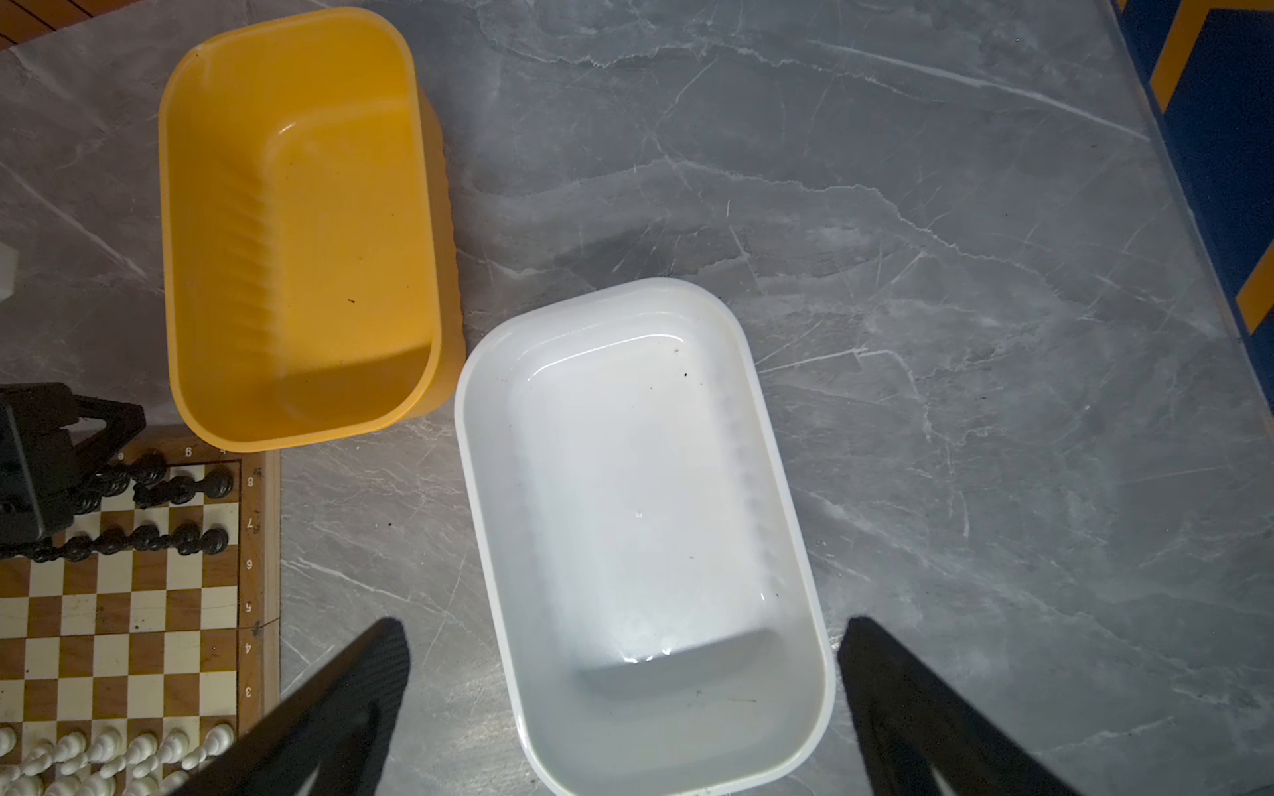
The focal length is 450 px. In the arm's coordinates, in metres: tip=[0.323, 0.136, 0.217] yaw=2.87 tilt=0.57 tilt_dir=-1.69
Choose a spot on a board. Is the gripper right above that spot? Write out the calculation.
Board: pixel (139, 637)
Going straight down, the gripper lands at: (648, 497)
Offset right in the picture ≈ -0.339 m
Offset up in the picture ≈ -0.085 m
Picture right, in the arm's axes = (cos(yaw), sin(yaw)) = (cos(2.87), sin(2.87)) = (-0.963, 0.268)
Picture up, in the arm's axes = (-sin(yaw), cos(yaw)) = (-0.268, -0.963)
Move = offset right * picture right + offset up * picture up = -0.339 * (-0.963, 0.268) + (-0.085) * (-0.268, -0.963) = (0.349, -0.009) m
New position = tip + move = (0.323, 0.136) + (0.349, -0.009) = (0.672, 0.127) m
Length of the move = sqrt(0.349^2 + (-0.009)^2) = 0.349 m
Lined up (within 0.02 m)? 0.349 >= 0.02, so no
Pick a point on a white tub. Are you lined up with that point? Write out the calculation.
White tub: pixel (665, 651)
Going straight down, the gripper lands at: (648, 497)
Offset right in the picture ≈ 0.011 m
Offset up in the picture ≈ -0.090 m
Picture right, in the arm's axes = (cos(yaw), sin(yaw)) = (cos(2.87), sin(2.87)) = (-0.963, 0.268)
Picture up, in the arm's axes = (-sin(yaw), cos(yaw)) = (-0.268, -0.963)
Move = offset right * picture right + offset up * picture up = 0.011 * (-0.963, 0.268) + (-0.090) * (-0.268, -0.963) = (0.014, 0.090) m
New position = tip + move = (0.323, 0.136) + (0.014, 0.090) = (0.337, 0.226) m
Length of the move = sqrt(0.014^2 + 0.090^2) = 0.091 m
Lined up (within 0.02 m)? 0.091 >= 0.02, so no
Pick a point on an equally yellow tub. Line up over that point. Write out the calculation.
Equally yellow tub: pixel (312, 288)
Going straight down, the gripper lands at: (648, 497)
Offset right in the picture ≈ -0.242 m
Offset up in the picture ≈ 0.139 m
Picture right, in the arm's axes = (cos(yaw), sin(yaw)) = (cos(2.87), sin(2.87)) = (-0.963, 0.268)
Picture up, in the arm's axes = (-sin(yaw), cos(yaw)) = (-0.268, -0.963)
Move = offset right * picture right + offset up * picture up = -0.242 * (-0.963, 0.268) + 0.139 * (-0.268, -0.963) = (0.196, -0.199) m
New position = tip + move = (0.323, 0.136) + (0.196, -0.199) = (0.519, -0.063) m
Length of the move = sqrt(0.196^2 + (-0.199)^2) = 0.279 m
Lined up to begin with (within 0.02 m)? 0.279 >= 0.02, so no
